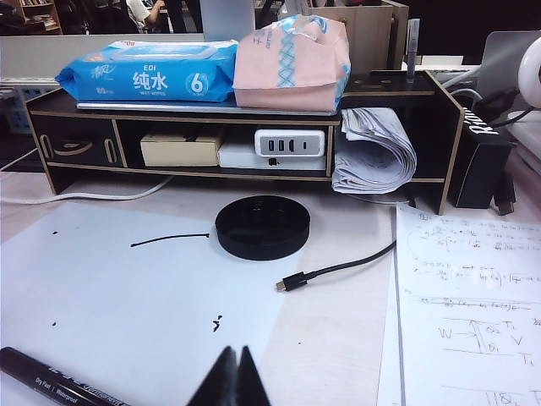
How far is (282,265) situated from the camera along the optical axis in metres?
0.366

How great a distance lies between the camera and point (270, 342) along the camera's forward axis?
11.34 inches

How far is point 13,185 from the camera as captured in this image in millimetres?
521

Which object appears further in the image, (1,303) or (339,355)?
(1,303)

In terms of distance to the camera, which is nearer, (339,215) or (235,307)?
(235,307)

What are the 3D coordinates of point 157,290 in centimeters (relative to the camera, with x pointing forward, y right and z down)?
(33.9, -10.4, 7.8)

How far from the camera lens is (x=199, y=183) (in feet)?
1.690

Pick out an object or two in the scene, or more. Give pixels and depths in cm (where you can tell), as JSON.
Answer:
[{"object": "USB cable", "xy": [294, 281]}, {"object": "wooden desk shelf", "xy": [253, 117], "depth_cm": 41.1}, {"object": "marker", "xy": [60, 384], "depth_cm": 24.4}, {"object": "black round disc", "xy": [261, 227], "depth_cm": 40.0}]

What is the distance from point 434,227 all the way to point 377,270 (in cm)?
10.1

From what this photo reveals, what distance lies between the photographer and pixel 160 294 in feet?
1.098

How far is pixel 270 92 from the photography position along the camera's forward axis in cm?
38.8

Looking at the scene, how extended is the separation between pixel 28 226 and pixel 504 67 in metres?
0.679

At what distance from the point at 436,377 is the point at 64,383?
24.2 centimetres

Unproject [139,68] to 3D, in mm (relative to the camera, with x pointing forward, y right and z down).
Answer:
(418, -147, -144)

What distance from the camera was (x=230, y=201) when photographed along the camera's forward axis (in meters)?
0.473

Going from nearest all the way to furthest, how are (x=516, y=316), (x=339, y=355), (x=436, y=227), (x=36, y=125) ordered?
(x=339, y=355) < (x=516, y=316) < (x=436, y=227) < (x=36, y=125)

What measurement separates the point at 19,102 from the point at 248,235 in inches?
21.15

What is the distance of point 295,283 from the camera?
0.332m
